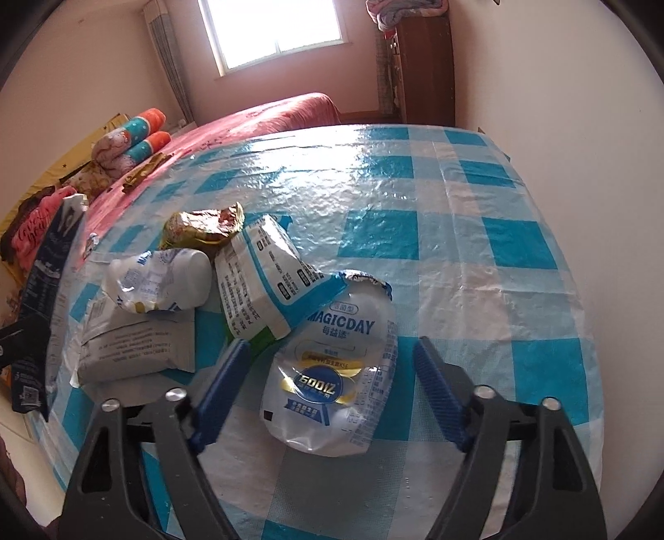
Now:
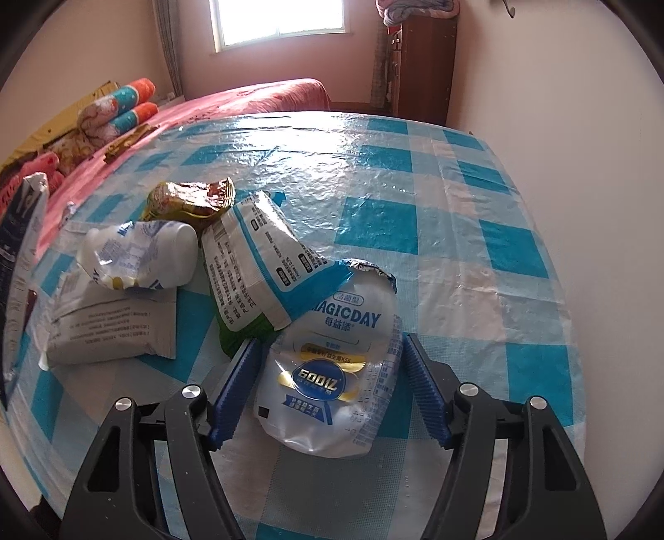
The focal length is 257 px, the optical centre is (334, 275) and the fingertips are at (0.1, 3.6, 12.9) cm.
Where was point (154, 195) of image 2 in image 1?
[169, 225]
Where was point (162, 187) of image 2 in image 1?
[175, 217]
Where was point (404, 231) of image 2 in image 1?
[404, 238]
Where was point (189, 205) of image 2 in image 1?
[200, 233]
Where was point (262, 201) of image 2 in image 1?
[268, 223]
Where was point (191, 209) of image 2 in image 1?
[203, 236]
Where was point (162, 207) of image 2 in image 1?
[177, 236]
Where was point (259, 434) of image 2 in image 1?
[266, 436]
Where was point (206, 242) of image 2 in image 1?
[218, 263]
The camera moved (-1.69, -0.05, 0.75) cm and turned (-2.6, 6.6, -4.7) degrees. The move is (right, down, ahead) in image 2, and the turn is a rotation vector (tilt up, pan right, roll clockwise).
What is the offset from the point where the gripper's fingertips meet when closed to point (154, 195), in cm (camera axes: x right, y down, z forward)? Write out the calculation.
Same point in image 1: (169, 225)
Lens distortion: too large to triangulate
Depth by eye ≈ 16.0 cm
Right of the camera ≈ -14.4 cm
Down from the camera ≈ -6.4 cm
From the fingertips = (right, down, depth) − fingertips = (-14.4, -6.4, 16.0) − (0.1, 3.6, 12.9) = (-14.5, -10.0, 3.1) cm
Is that point where the fingertips would close? no
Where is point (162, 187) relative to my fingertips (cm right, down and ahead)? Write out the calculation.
Same point in image 1: (175, 217)
Lens distortion: too large to triangulate
Depth by eye ≈ 16.6 cm
Right of the camera ≈ -14.2 cm
Down from the camera ≈ -7.2 cm
From the fingertips = (right, down, depth) − fingertips = (-14.2, -7.2, 16.6) − (0.1, 3.6, 12.9) = (-14.3, -10.8, 3.7) cm
Is that point where the fingertips would close? no
